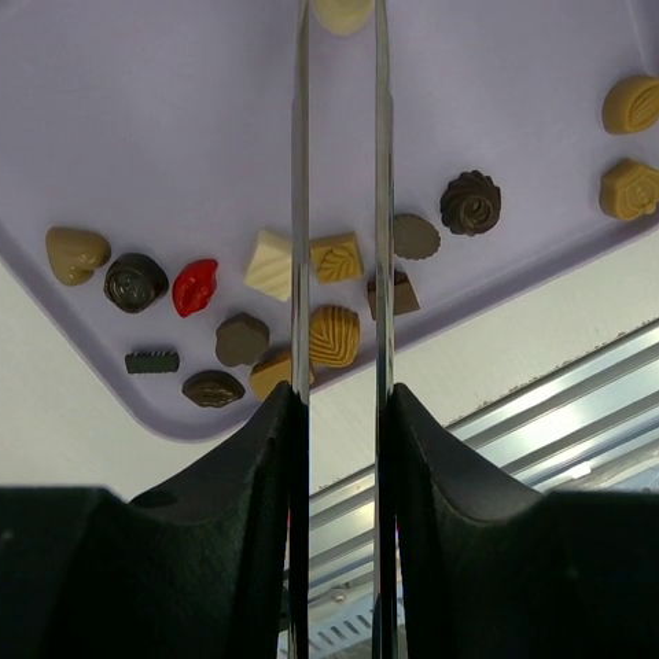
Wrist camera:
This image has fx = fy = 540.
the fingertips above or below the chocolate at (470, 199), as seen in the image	Below
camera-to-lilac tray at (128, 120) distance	23.6 cm
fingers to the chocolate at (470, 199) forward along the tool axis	11.5 cm
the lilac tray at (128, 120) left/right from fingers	Left: 9.5 cm
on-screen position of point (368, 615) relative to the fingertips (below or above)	Below
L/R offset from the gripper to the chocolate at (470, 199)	Right: 5.5 cm
